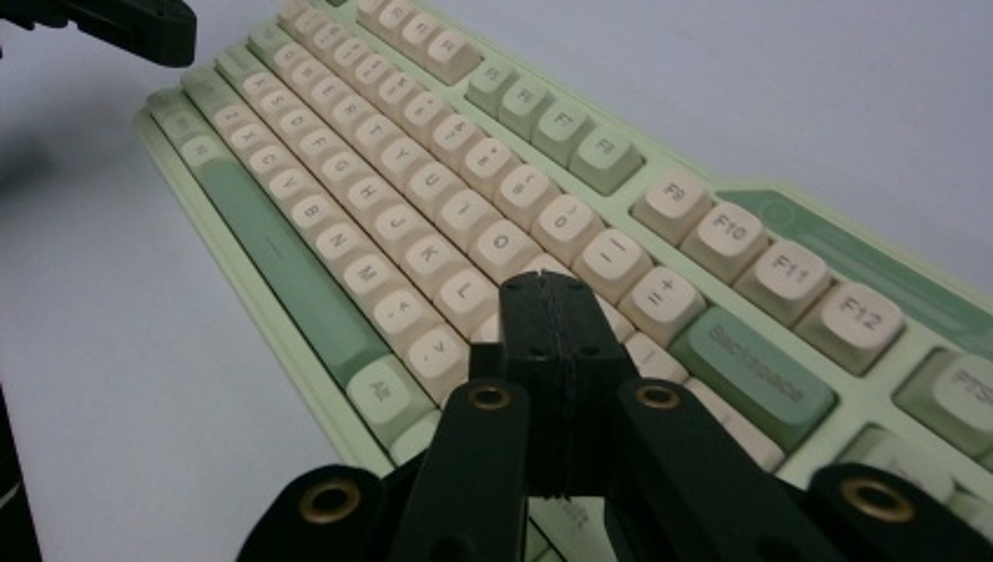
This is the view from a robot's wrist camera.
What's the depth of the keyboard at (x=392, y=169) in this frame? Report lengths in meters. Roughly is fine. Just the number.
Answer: 0.19
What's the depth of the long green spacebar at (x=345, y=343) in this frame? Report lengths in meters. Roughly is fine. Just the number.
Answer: 0.15
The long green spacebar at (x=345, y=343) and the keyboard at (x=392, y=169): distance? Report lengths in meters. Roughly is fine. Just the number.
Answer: 0.07
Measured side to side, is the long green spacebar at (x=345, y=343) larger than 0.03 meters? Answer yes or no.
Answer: No
